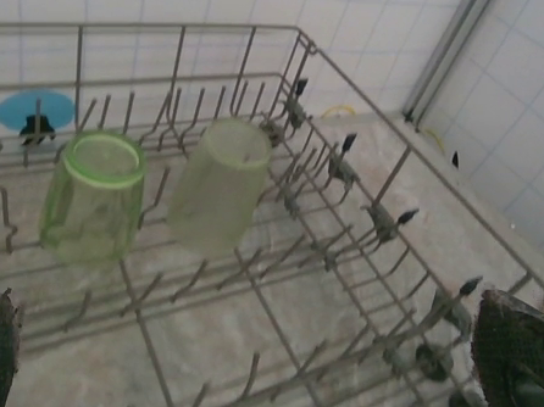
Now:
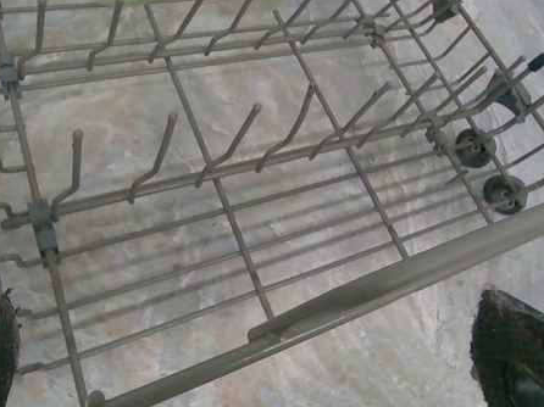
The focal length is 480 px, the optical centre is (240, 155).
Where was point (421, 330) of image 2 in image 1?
out of view
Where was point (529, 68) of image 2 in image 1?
[462, 293]
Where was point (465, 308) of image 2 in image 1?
out of view
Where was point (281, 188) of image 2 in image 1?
out of view
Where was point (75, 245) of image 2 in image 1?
out of view
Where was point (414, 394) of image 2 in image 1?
out of view
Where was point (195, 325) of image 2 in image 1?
out of view
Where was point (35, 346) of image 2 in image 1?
out of view
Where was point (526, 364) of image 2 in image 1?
on the gripper
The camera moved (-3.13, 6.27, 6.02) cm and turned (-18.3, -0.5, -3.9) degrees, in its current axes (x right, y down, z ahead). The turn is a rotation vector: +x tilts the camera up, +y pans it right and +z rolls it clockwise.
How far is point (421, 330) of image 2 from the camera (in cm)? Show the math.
In image 1: out of view, so can't triangulate
Depth ≈ 33.7 cm
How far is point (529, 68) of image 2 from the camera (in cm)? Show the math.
In image 1: (462, 293)
Lens distortion: small
Corrected for the turn = (462, 293) rotated by (18.3, 0.5, 3.9) degrees = (453, 151)
Shift in y = 151 - 68 = 83 px
Pixels from centre = 151 - 155 = -4 px
Depth = (focal length * move down - pixels from centre * move ahead) / shift = (480 * 6.27 - (-4) * 6.02) / 83 = (3009.6 - (-24.08)) / 83 = 3033.68 / 83 = 36.6 cm
